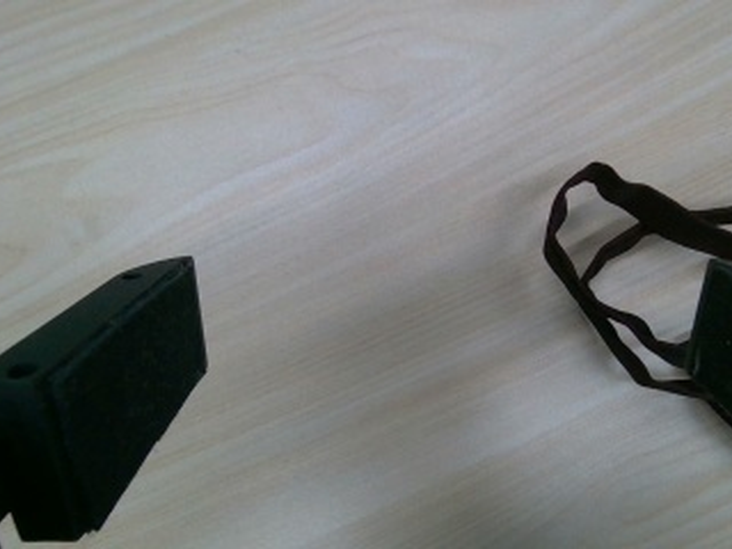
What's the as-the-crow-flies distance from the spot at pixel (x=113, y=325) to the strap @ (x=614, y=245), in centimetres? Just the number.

15.1

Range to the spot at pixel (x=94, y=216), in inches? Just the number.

7.2

